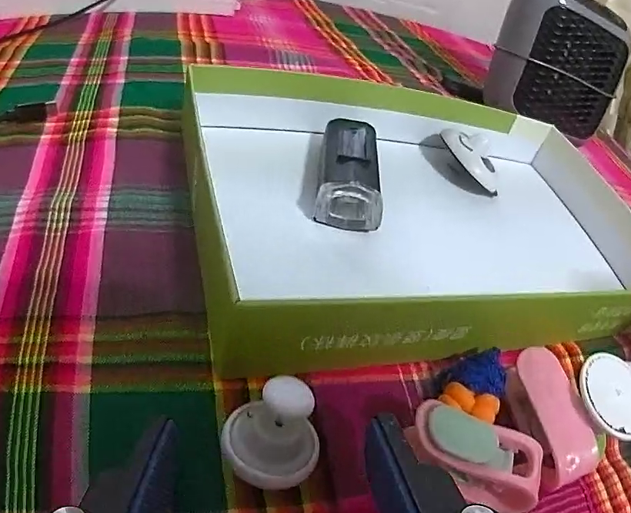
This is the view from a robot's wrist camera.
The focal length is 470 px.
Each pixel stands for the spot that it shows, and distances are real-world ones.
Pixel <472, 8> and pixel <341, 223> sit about 0.587 meters from each other.
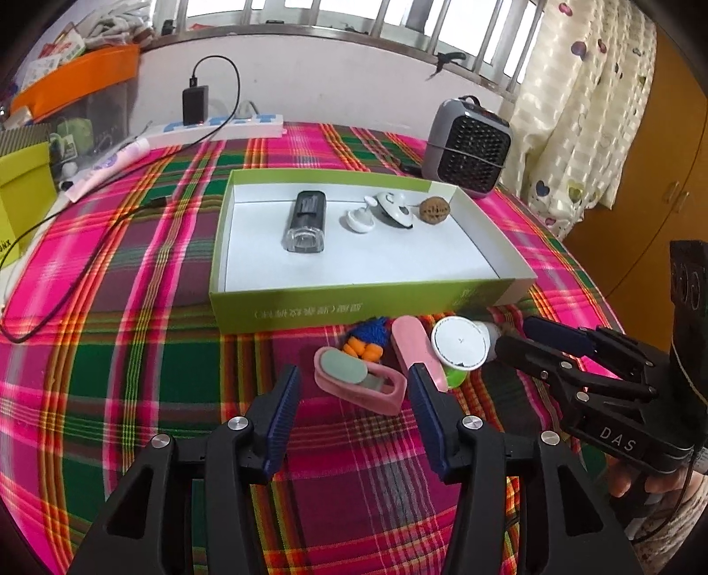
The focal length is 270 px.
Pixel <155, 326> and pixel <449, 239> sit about 0.262 meters from each other.
